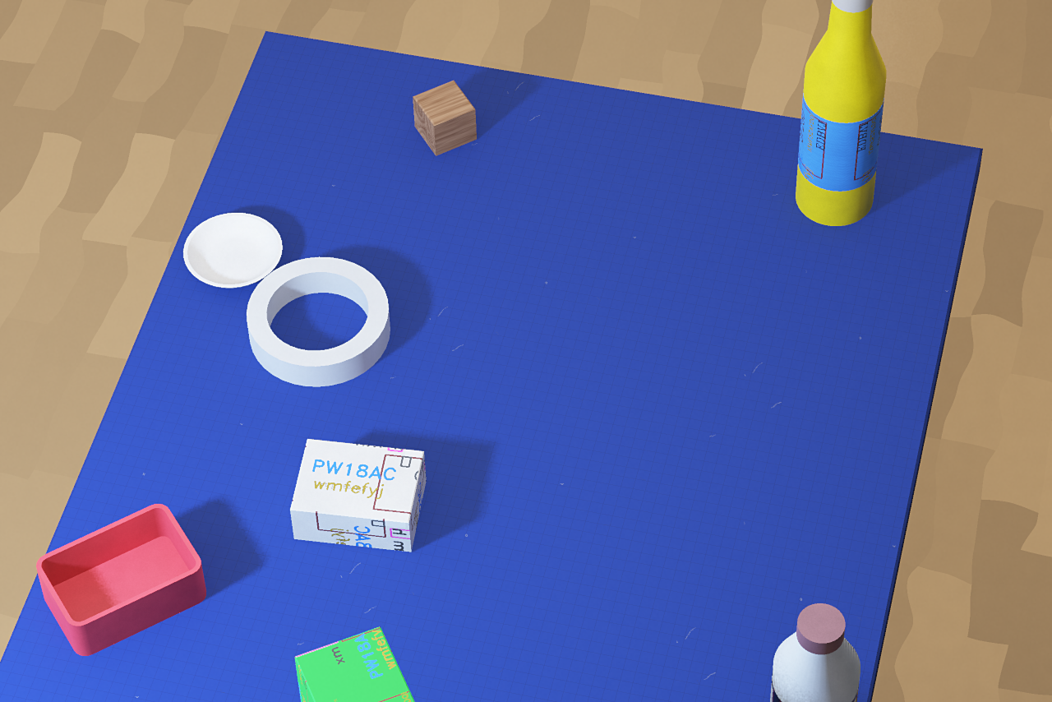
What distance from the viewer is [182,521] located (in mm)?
2130

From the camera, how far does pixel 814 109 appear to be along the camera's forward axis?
2208 mm

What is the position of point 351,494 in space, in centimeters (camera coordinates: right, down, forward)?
(-12.2, 10.1, 209.6)

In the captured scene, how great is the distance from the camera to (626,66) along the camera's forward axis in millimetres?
3563

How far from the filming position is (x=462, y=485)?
2145 mm

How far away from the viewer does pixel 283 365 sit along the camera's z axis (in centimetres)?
219.3

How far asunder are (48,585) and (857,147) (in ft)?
2.221

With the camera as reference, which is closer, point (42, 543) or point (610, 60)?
point (42, 543)

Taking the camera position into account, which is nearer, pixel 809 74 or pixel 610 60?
pixel 809 74

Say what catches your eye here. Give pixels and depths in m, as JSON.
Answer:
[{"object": "tray", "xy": [122, 579], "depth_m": 2.095}, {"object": "bowl", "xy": [233, 250], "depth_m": 2.284}]

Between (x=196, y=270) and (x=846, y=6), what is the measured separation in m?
0.530

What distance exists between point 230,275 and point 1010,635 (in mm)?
1114

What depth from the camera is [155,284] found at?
3.363m

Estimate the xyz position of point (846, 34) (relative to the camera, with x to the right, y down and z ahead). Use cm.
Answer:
(23.1, -22.8, 215.3)

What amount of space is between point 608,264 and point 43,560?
49.4 cm

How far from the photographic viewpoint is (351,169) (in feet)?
7.675

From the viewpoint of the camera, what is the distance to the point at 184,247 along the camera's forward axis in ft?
7.456

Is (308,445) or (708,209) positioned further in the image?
(708,209)
